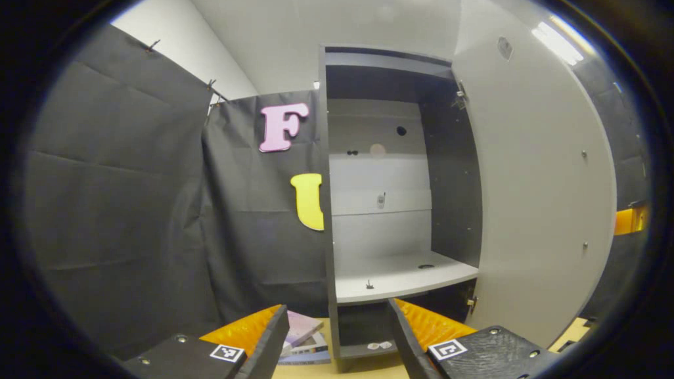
Which of these is closer to the viewer: pixel (483,260) or pixel (329,98)? Return JSON. Answer: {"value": "pixel (483,260)"}
Under 520 mm from the camera, pixel (226,201)? Return JSON. Answer: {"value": false}
How far away does pixel (225,209) sit from the point where this was shot? Measure in mm. Return JSON. Answer: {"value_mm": 956}
Quick one: depth of pixel (238,238)? Measure in mm. Return JSON. Answer: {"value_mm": 934}
How far does the camera sit from pixel (420,179)? Measure in mm. Return JSON. Answer: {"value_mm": 729}
camera to pixel (249,94) distance pls
Measure in mm. Return JSON. Answer: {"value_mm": 2333}
